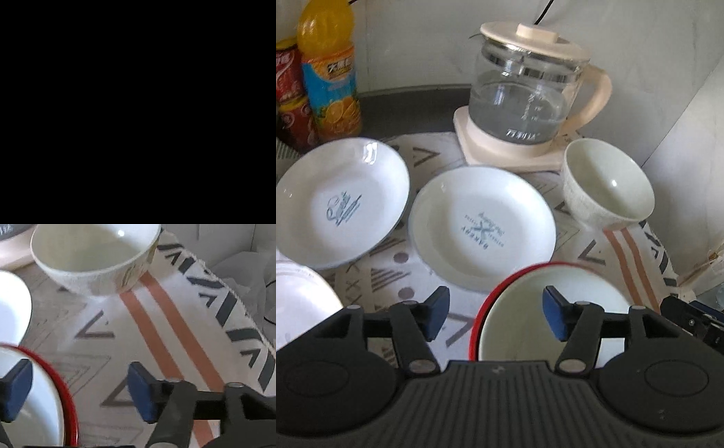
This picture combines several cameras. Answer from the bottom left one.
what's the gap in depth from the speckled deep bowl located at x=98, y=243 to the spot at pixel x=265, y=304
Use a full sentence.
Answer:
Measured from the camera, the spot at pixel x=265, y=304 sits behind the speckled deep bowl located at x=98, y=243 by 52.0cm.
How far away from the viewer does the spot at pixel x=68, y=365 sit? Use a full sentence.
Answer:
The z-distance from the camera to the spot at pixel x=68, y=365 is 30.3cm.
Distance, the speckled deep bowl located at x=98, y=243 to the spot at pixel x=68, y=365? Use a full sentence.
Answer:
The distance separating the speckled deep bowl located at x=98, y=243 and the spot at pixel x=68, y=365 is roughly 18.3cm.
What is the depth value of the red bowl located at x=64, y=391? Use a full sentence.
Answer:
Along the camera's viewing axis, the red bowl located at x=64, y=391 is 20.0cm out.
